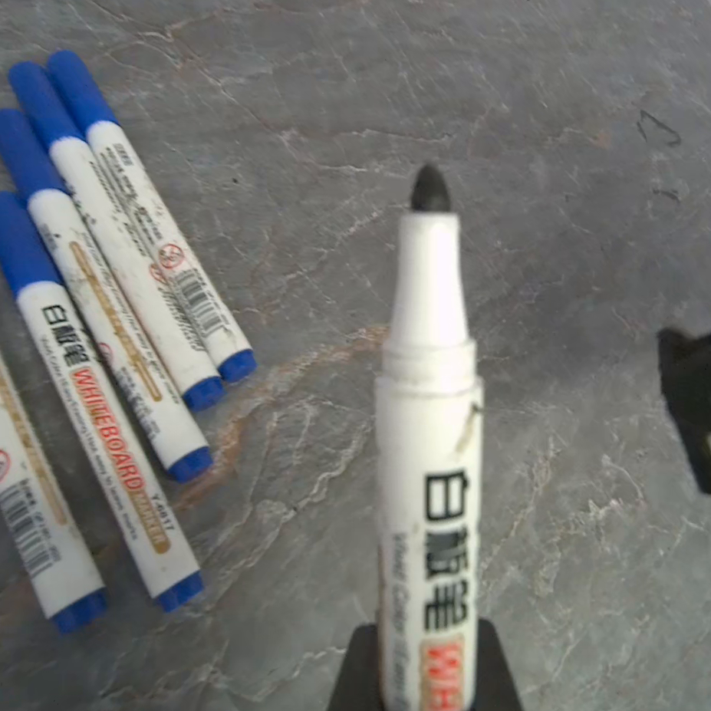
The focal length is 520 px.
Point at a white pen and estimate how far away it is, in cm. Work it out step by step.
Location: (431, 403)
Edges: (378, 497), (482, 497)
Size in pixels = 482 - 378 = 104 px
Real size ≈ 1.2 cm
Distance from the camera = focal length × real size / size in pixels = 520 × 1.2 / 104 = 6.0 cm
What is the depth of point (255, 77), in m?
0.249
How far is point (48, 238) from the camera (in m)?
0.172
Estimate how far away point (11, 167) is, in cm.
17.7
